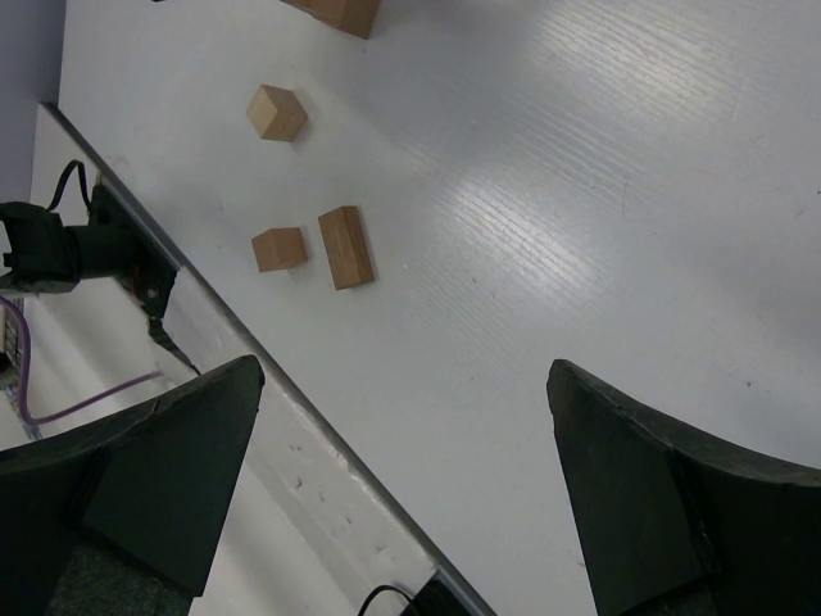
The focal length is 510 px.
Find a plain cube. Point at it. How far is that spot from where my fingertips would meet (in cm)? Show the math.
Where the fingertips would meet: pixel (403, 368), depth ≈ 14.9 cm
Plain cube: pixel (277, 116), depth ≈ 38.2 cm
Ahead = object depth − fingertip depth = 38.2 − 14.9 = 23.3 cm
Right of the fingertips ≈ -10.4 cm
Down from the fingertips ≈ -16.3 cm
Straight-line distance = √(ahead² + right² + down²) = √(23.3² + (-10.4)² + (-16.3)²) = 30.3 cm
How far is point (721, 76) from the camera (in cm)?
23.4
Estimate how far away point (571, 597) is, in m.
0.33
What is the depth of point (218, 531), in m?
0.12
